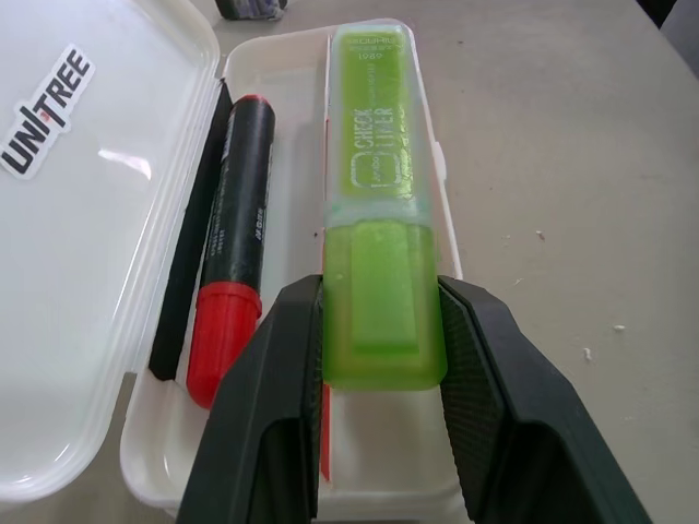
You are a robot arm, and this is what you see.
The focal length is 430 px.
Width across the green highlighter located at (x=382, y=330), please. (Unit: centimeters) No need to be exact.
3 centimeters
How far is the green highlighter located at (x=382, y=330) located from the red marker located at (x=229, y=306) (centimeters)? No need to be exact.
5 centimeters
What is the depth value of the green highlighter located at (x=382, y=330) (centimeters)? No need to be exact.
9 centimeters
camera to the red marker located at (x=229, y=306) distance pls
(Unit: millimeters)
121 millimeters
